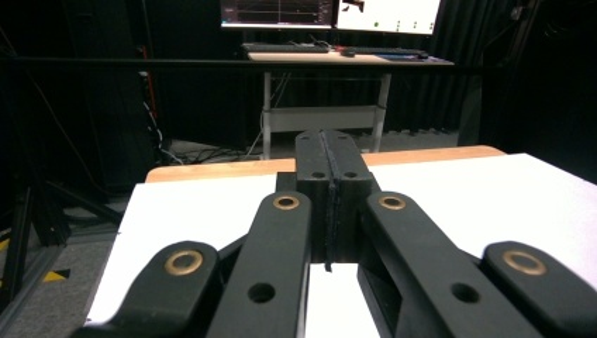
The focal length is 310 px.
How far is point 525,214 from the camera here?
0.47 m

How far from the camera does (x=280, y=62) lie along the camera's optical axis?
1206 mm

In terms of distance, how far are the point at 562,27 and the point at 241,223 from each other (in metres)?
1.46

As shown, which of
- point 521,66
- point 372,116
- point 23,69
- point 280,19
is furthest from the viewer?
point 372,116

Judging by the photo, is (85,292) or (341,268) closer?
(341,268)

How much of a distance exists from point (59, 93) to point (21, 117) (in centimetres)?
17.5

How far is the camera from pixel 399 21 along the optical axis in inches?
71.30

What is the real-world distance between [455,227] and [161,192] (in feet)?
1.45

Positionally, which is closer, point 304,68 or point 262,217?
point 262,217

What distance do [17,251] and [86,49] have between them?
851 mm

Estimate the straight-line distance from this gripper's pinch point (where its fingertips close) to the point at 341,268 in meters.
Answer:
0.27

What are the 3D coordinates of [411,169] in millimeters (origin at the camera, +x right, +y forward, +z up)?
(221, 598, -1)

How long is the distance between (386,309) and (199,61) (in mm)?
1167

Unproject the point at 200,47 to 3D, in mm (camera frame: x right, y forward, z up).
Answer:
(-635, 1971, 791)

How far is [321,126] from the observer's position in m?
2.01

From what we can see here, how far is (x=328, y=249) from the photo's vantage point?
0.09 metres

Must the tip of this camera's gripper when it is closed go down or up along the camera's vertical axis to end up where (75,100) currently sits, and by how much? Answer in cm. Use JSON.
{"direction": "up", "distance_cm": 28.4}

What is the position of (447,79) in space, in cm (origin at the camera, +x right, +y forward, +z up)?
(129.3, 265.3, 78.3)

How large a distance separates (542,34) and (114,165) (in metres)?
1.98

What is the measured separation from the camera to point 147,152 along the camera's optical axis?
1.55 meters

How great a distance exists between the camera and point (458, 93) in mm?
2719

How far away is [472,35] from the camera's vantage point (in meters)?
2.48

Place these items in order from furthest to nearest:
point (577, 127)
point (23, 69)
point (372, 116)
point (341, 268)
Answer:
point (372, 116) → point (577, 127) → point (23, 69) → point (341, 268)

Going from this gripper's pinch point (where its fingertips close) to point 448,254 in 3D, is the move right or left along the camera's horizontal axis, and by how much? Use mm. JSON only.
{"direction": "right", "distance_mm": 19}

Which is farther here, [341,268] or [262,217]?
[341,268]

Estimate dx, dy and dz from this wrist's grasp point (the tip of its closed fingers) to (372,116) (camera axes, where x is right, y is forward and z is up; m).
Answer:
(0.483, 1.934, 0.357)

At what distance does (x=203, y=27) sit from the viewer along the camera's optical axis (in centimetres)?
192.0
